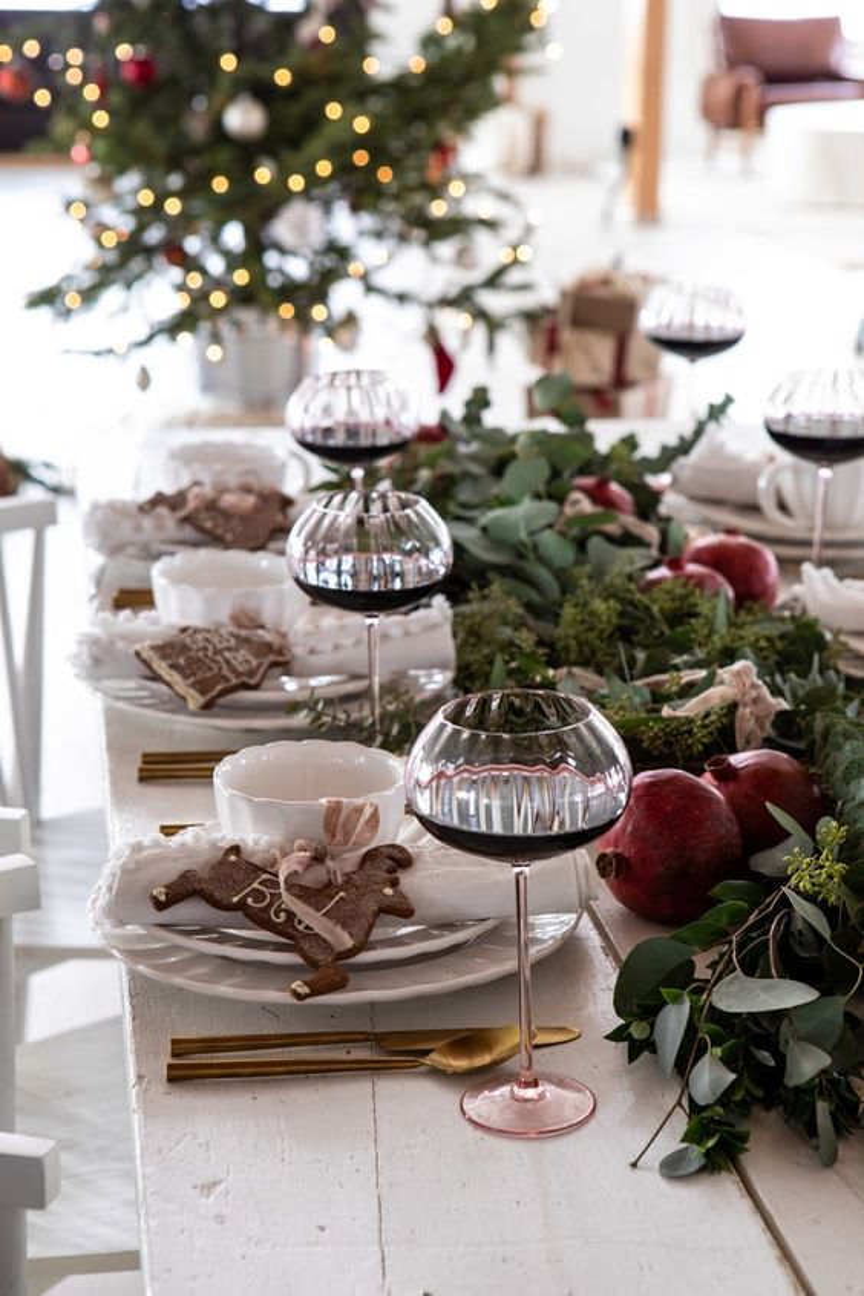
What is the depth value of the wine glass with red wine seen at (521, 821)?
About 1.29 meters.
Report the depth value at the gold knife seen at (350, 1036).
About 1.39 meters.
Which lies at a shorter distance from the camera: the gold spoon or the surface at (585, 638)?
The gold spoon.
